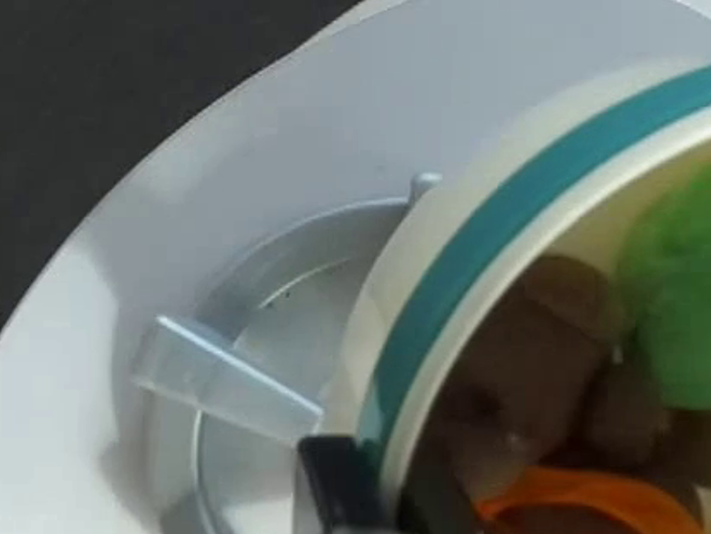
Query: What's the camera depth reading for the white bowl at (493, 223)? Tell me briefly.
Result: Around 15.4 cm.
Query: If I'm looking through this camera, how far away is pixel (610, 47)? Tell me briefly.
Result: Roughly 31.3 cm from the viewpoint.
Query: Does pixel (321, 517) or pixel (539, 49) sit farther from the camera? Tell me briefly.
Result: pixel (539, 49)
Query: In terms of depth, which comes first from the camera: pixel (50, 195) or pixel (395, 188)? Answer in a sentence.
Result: Pixel (395, 188) is the nearer one.
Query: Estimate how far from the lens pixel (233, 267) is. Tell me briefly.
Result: Roughly 31.3 cm from the viewpoint.
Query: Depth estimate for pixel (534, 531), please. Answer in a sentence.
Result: That's 18.0 cm.
